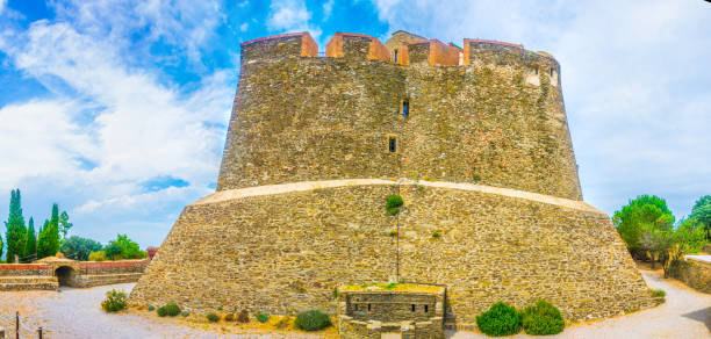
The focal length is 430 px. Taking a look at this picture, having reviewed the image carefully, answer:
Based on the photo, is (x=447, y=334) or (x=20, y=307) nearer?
(x=447, y=334)

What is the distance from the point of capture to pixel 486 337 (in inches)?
541

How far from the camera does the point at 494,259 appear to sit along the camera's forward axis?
15.4 metres

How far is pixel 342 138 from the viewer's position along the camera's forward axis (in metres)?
17.3

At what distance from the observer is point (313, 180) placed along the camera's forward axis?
666 inches

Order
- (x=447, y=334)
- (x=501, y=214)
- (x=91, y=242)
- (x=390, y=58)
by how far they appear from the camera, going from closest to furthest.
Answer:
1. (x=447, y=334)
2. (x=501, y=214)
3. (x=390, y=58)
4. (x=91, y=242)

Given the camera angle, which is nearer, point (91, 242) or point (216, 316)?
point (216, 316)

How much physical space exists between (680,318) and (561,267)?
388cm

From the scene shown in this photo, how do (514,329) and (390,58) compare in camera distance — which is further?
(390,58)

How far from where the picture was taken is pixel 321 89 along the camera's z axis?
18000 millimetres

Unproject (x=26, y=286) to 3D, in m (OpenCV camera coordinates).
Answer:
(-17.36, 6.15, 22.64)

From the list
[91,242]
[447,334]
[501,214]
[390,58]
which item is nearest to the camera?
[447,334]

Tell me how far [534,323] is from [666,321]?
4638 millimetres

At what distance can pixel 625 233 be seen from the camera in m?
29.0

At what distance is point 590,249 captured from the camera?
16719mm

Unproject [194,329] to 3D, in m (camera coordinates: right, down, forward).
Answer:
(-5.34, 5.30, 14.26)

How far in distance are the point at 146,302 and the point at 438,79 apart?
49.2 feet

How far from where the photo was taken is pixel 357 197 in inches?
638

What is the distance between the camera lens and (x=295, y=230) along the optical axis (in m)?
15.9

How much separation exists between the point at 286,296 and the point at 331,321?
186cm

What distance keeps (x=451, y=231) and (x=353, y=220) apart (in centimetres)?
359

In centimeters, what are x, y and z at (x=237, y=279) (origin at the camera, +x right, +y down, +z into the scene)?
(-431, 402, 1571)

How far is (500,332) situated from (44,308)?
702 inches
